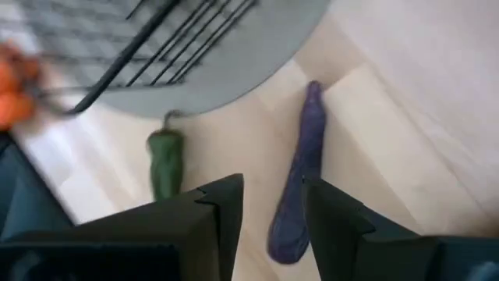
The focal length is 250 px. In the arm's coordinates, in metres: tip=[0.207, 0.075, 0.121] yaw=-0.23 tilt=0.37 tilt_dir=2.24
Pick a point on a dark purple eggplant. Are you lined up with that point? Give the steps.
Dark purple eggplant: pixel (313, 121)
Spot straight below the gripper: (300, 143)
Gap right in the image ≈ 0.010 m
Gap up in the image ≈ 0.020 m
Image right, in the arm's axes = (cos(yaw), sin(yaw)) = (cos(-0.23), sin(-0.23)) = (0.974, -0.228)
Image up, in the arm's axes = (-sin(yaw), cos(yaw)) = (0.228, 0.974)
Move = gap right × image right + gap up × image up = 0.010 × (0.974, -0.228) + 0.020 × (0.228, 0.974) = (0.014, 0.017) m
Goal = tip + move = (0.207, 0.075) + (0.014, 0.017) = (0.221, 0.092) m
Distance to move = √(0.014² + 0.017²) = 0.022 m
Lined up (within 0.02 m)? 0.022 ≥ 0.02, so no
